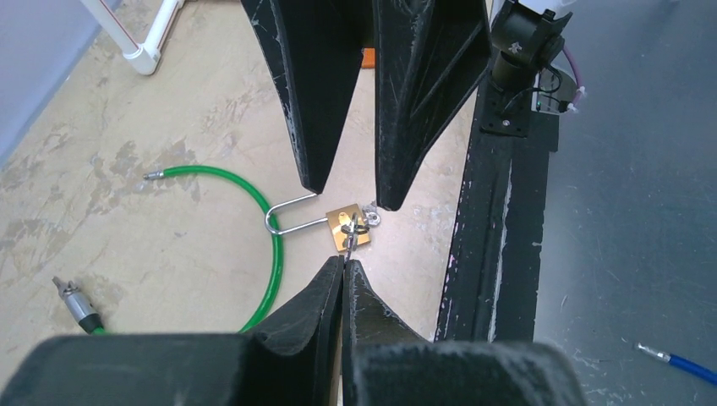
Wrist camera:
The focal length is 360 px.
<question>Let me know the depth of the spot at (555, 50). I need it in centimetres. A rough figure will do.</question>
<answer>Maybe 45 centimetres.</answer>
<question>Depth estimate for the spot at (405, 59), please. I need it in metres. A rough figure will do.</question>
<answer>Roughly 0.11 metres from the viewpoint.</answer>
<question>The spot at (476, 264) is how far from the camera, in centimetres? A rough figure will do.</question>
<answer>The camera is 46 centimetres from the spot at (476, 264).</answer>
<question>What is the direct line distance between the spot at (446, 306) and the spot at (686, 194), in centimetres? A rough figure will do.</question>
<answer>Around 36 centimetres.</answer>
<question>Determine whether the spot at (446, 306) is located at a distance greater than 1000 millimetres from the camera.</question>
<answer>No</answer>
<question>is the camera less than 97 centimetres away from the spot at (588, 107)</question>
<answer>Yes</answer>
